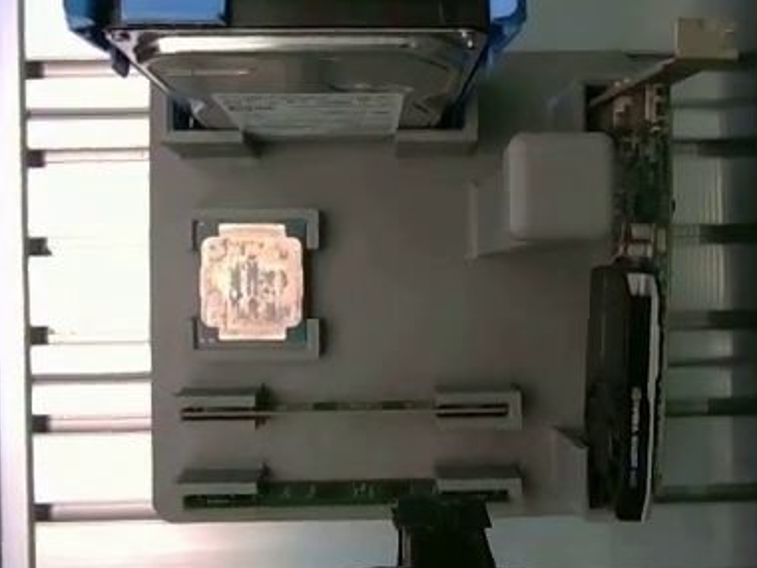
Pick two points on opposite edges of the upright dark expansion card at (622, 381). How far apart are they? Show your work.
Real size ~ 9.1 cm
Edge pixels: (617, 515), (628, 262)
Size in pixels = sqrt((628 - 617)**2 + (515 - 262)**2) = 253 px
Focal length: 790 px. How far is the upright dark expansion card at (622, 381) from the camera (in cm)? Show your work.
Depth = focal length * real size / size in pixels = 790 * 9.1 / 253 = 28.4 cm
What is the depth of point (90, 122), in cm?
35.1
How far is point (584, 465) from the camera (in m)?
0.310
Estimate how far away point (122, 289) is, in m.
0.350
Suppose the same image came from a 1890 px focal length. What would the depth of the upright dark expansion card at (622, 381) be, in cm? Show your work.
Depth = focal length * real size / size in pixels = 1890 * 9.1 / 253 = 68.0 cm
